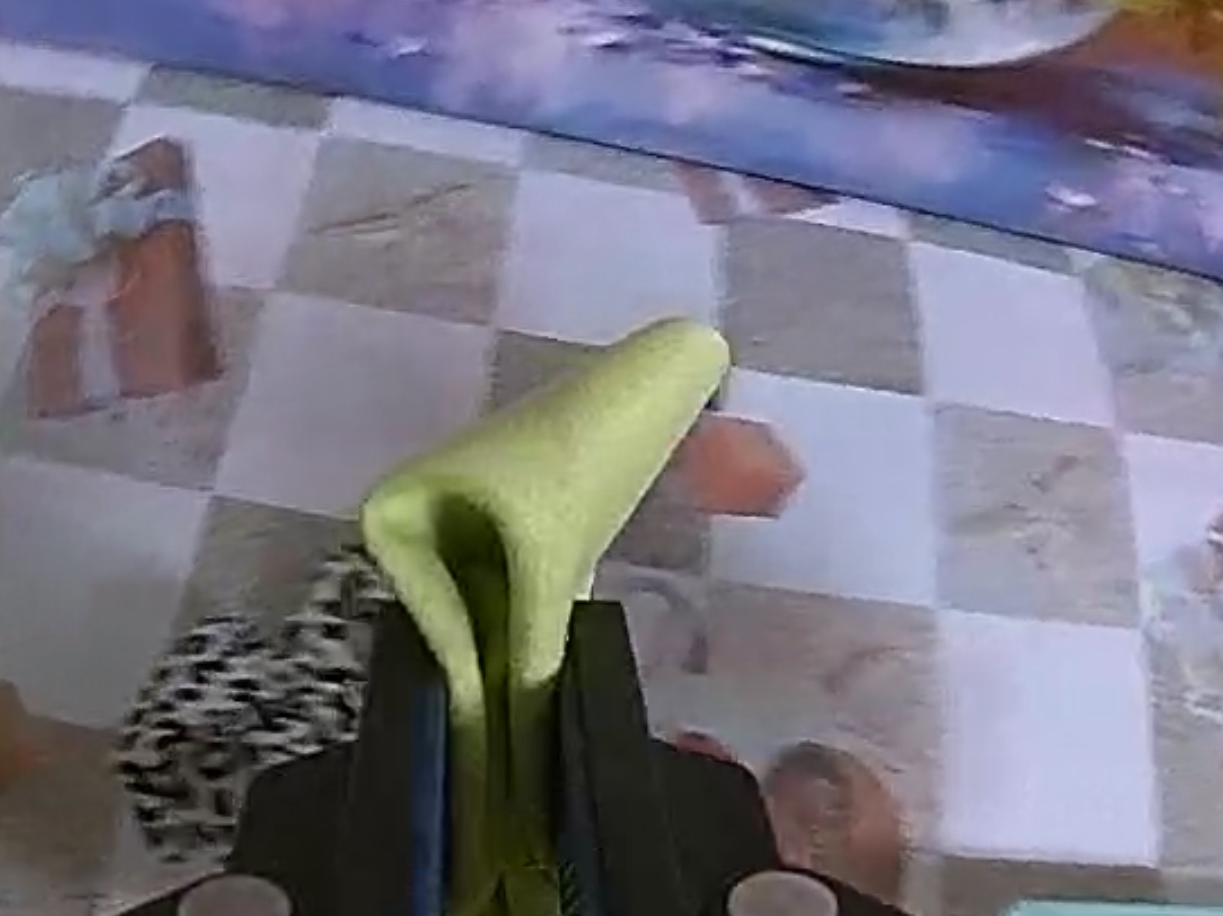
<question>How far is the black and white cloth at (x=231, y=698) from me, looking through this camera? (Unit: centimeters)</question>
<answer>25 cm.</answer>
